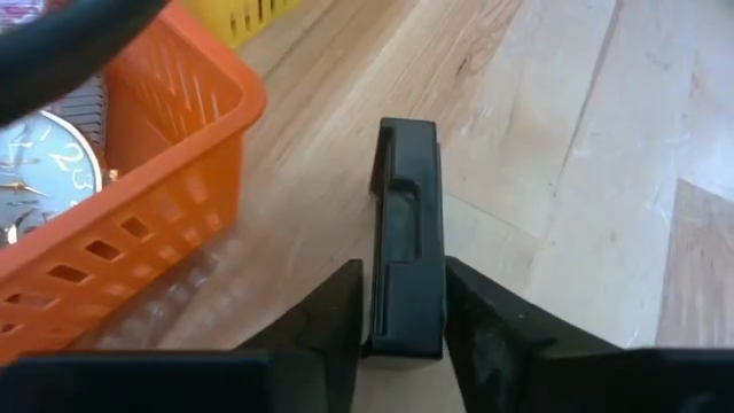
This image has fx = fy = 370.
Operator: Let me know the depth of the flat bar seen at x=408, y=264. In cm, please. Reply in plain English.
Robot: From the viewpoint of this photo, the flat bar seen at x=408, y=264 is 8.5 centimeters away.
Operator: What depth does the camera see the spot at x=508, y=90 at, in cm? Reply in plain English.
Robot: The depth of the spot at x=508, y=90 is 15.9 centimeters.
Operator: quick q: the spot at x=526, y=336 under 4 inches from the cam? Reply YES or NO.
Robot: YES.
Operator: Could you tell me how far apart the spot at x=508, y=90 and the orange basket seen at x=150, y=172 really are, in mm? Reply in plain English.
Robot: The vector from the spot at x=508, y=90 to the orange basket seen at x=150, y=172 has a length of 142 millimeters.
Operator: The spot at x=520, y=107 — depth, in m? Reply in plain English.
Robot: The z-distance from the camera to the spot at x=520, y=107 is 0.155 meters.
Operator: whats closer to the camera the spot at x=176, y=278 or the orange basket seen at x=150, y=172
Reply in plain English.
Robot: Between the spot at x=176, y=278 and the orange basket seen at x=150, y=172, the one closer to the camera is the orange basket seen at x=150, y=172.
